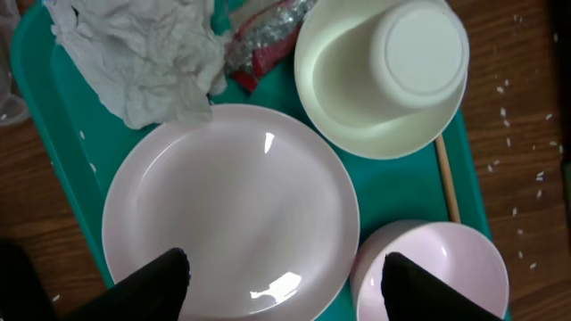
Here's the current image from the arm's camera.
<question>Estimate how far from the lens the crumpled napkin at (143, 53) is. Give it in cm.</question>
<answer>16.9 centimetres.</answer>
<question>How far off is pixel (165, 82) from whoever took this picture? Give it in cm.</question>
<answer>17.3 centimetres.</answer>
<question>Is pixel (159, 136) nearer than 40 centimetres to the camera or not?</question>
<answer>Yes.</answer>
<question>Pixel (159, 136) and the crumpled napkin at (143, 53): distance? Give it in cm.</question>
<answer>5.8 centimetres.</answer>
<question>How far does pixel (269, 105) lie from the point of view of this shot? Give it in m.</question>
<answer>0.226 metres.</answer>
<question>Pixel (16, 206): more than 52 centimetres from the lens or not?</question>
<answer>No.</answer>
